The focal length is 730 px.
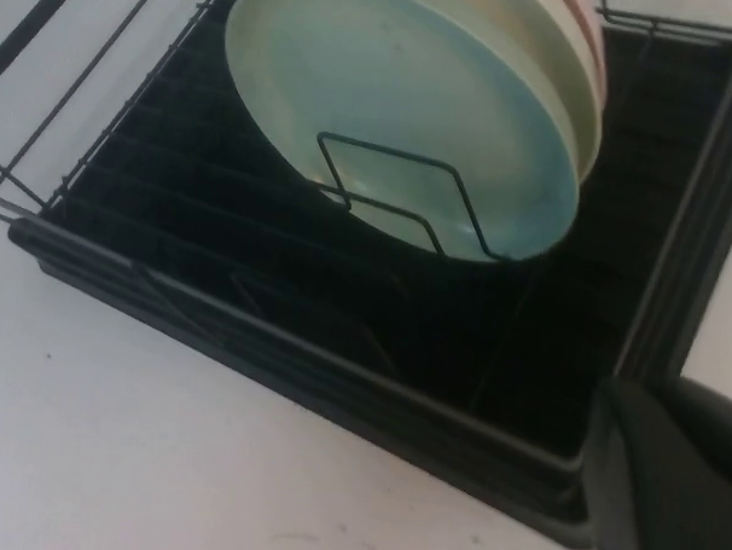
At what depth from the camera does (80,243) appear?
0.443 metres

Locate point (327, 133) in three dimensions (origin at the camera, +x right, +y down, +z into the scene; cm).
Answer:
(-2.0, -7.6, 39.3)

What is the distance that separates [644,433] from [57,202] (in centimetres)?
52.3

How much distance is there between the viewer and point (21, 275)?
54.6 cm

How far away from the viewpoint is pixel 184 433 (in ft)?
1.443

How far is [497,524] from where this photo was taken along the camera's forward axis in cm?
36.4

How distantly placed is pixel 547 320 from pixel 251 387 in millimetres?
181

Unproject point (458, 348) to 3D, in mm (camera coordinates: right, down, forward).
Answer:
(50, 40, 391)

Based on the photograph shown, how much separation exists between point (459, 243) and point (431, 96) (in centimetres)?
10.0

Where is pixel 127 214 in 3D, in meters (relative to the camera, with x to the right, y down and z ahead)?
(-0.166, -0.042, 0.510)

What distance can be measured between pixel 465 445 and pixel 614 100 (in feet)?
0.783

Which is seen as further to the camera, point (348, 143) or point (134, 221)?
point (134, 221)

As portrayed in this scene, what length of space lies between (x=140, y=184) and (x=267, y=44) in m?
0.196

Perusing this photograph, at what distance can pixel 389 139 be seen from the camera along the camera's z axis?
0.377 m

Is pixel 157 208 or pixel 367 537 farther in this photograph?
pixel 157 208

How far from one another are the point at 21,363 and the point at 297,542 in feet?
0.807

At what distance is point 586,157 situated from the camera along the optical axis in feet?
1.084

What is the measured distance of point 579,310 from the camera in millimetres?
384

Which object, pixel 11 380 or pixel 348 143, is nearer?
pixel 348 143

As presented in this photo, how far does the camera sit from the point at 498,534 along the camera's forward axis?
36.1 cm

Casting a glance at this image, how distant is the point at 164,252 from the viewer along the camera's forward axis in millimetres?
482
